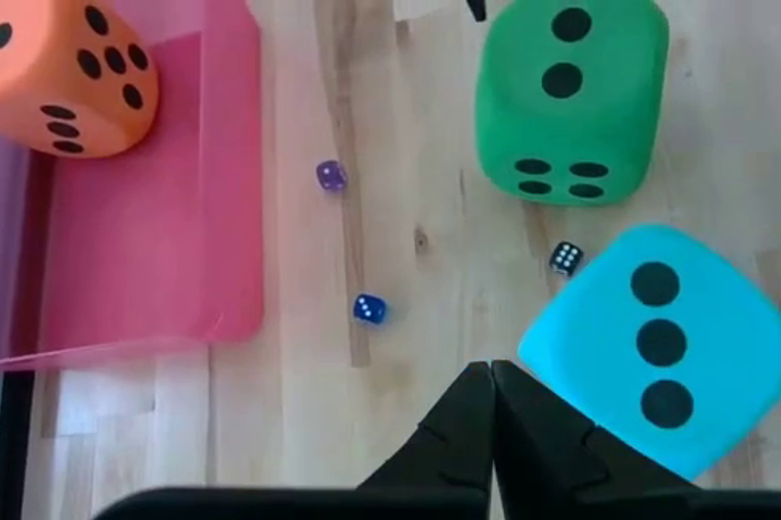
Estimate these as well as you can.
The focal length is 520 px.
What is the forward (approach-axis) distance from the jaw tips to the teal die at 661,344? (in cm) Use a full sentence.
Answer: The remaining forward travel before the fingers are even with the teal die at 661,344 is 6.8cm.
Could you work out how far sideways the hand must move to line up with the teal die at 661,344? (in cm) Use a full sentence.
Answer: To line the gripper up with the teal die at 661,344, it needs to move 6.6cm to the right.
